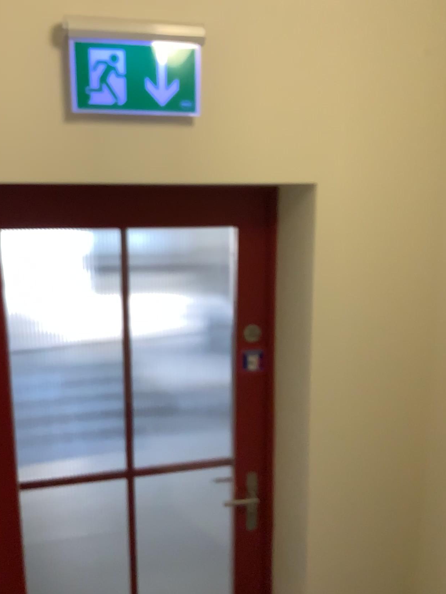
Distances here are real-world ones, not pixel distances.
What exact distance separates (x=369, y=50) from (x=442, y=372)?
0.91m

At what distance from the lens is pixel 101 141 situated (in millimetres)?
1476

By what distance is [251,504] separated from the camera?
215 cm

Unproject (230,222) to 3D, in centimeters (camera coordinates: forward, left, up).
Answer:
(194, -2, 25)

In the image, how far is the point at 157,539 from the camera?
3.47 m

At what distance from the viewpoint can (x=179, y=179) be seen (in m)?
1.53

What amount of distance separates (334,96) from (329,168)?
0.20m

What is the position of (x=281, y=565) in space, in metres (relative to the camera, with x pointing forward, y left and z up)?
(2.10, -0.21, -0.97)

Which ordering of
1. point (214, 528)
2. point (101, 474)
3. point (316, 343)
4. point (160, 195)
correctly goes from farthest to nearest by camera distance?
1. point (214, 528)
2. point (101, 474)
3. point (160, 195)
4. point (316, 343)

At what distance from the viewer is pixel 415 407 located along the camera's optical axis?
6.11 feet

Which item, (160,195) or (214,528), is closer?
(160,195)

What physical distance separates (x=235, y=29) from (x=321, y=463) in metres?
1.28

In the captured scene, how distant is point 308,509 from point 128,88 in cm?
135

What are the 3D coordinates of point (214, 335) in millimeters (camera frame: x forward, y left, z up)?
(3357, 52, -219)

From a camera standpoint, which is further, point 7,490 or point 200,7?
point 7,490

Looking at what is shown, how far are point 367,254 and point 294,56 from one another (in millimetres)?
592

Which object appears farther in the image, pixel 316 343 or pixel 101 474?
pixel 101 474

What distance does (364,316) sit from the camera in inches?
69.1

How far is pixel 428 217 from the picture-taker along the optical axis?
1731 mm

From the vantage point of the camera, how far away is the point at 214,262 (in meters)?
3.40

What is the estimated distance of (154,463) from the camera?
2.19 meters

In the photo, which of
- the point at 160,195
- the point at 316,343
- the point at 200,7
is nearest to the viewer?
the point at 200,7

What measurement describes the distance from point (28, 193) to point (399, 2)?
47.1 inches
